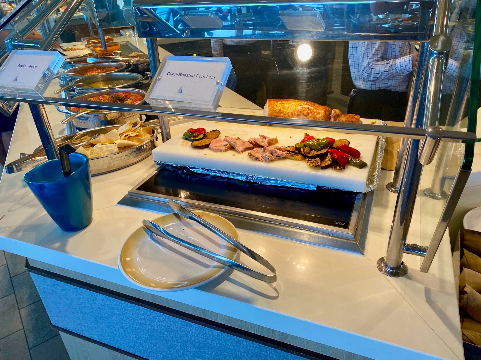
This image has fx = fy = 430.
The overall length of the metal tongs at pixel (208, 253) works out to 0.265 m.
Based on the photo, the length of the white sign card at pixel (190, 81) is estimated at 0.154 m.
Between the stainless steel serving pan at pixel (99, 160) and the metal tongs at pixel (208, 253), the one that lies farther from the camera is the stainless steel serving pan.
The estimated length of the beige rimmed plate at pixel (174, 256) is 0.236 m.
